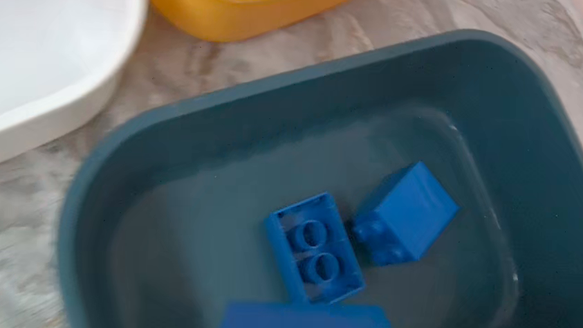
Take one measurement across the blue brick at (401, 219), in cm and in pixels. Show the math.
Actual size ~ 4.8 cm
Edges: (367, 247), (442, 187)
Apparent size = sqrt((442 - 367)**2 + (247 - 187)**2) = 96 px
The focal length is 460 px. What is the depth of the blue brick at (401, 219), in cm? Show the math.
Distance = focal length * actual size / apparent size = 460 * 4.8 / 96 = 23.0 cm
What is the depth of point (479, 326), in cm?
26.4
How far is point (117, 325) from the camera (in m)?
0.206
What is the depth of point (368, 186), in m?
0.262
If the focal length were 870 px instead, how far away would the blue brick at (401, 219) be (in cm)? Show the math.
Distance = focal length * actual size / apparent size = 870 * 4.8 / 96 = 43.5 cm
